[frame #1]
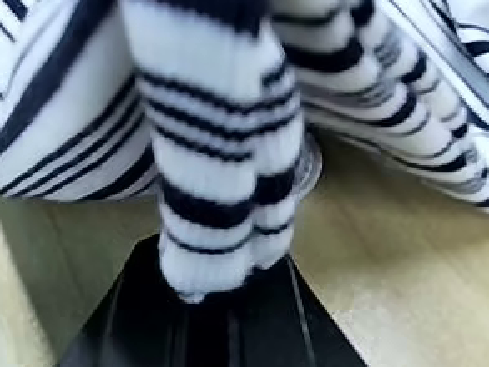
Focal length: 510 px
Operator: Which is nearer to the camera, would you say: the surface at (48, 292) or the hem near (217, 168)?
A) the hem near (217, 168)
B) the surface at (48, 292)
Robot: A
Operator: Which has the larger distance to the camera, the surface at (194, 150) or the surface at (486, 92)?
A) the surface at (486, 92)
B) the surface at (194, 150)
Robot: A
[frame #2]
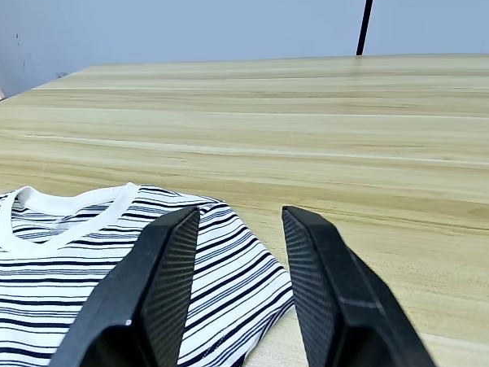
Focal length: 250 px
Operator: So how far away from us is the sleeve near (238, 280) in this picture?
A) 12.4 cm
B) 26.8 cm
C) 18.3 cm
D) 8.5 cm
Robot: C
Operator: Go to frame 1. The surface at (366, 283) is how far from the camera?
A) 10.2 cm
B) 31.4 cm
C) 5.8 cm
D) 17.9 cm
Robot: A
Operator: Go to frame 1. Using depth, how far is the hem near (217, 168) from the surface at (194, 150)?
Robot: 0.3 cm
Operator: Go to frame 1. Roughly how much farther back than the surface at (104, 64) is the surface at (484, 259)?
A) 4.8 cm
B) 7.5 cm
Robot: A
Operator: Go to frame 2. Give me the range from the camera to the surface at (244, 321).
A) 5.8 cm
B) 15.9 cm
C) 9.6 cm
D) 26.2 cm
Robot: B
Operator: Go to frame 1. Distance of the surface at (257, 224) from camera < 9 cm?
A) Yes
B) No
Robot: A
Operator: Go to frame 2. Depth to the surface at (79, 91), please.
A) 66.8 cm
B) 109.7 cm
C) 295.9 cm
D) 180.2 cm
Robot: A
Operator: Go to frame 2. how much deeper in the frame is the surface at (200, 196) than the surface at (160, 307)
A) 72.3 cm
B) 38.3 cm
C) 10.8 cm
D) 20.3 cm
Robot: D
